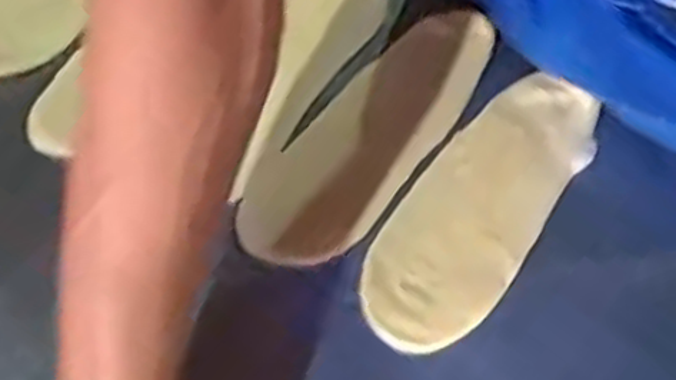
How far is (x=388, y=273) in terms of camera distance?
0.48m

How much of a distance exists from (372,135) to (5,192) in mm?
209

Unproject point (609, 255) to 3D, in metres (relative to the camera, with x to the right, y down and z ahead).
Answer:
(0.153, 0.037, 0.501)

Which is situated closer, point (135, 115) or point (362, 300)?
point (135, 115)

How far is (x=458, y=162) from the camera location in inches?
20.22

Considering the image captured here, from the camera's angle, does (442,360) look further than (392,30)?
No

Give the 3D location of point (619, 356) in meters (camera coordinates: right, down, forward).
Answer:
(0.154, 0.091, 0.484)

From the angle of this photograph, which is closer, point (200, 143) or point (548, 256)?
point (200, 143)

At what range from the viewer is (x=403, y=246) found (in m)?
0.49

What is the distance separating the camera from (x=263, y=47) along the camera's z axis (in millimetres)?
376

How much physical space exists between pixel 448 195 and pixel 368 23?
0.447ft

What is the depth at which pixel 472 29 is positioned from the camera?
556 mm

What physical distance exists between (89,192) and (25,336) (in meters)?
0.15

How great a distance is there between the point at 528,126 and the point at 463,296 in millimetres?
119

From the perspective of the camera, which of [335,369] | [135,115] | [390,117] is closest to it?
[135,115]

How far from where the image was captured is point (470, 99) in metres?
0.54

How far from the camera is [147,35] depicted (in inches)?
13.72

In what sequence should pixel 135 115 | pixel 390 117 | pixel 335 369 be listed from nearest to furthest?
pixel 135 115, pixel 335 369, pixel 390 117

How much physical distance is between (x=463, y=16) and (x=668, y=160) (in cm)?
15.2

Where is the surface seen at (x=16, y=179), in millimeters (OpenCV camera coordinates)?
(-182, -6, 522)

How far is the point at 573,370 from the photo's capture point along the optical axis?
1.574 feet

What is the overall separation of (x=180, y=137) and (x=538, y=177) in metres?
0.23

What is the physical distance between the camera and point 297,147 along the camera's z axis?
52.2 cm
